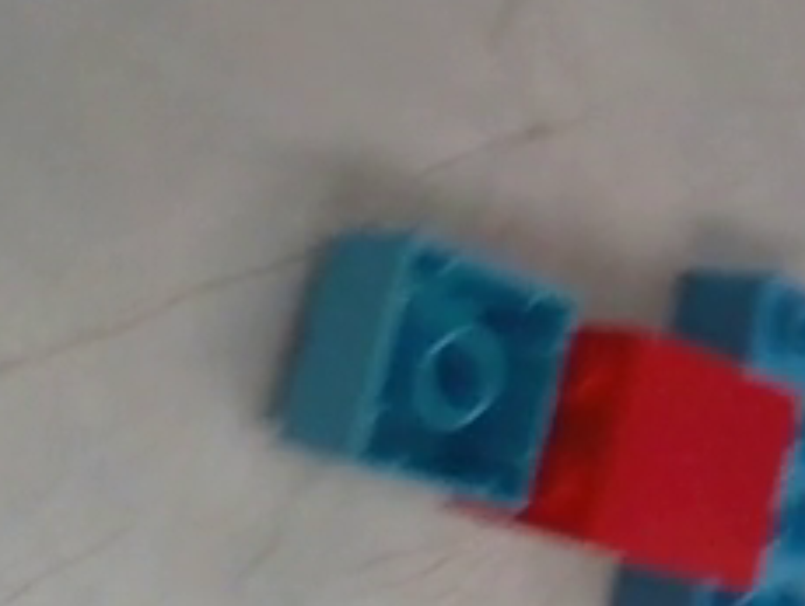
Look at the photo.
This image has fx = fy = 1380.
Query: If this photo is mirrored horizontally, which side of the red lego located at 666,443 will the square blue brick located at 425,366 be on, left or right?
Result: right
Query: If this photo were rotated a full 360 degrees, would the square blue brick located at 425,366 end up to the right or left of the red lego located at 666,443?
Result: left
